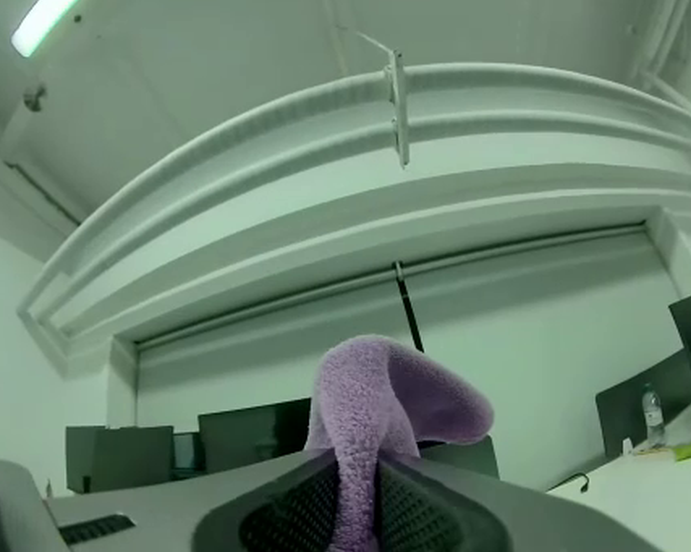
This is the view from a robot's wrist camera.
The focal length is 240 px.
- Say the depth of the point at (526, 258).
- In this image, the depth of the point at (526, 258) is roughly 110.9cm.
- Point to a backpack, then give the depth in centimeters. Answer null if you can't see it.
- null
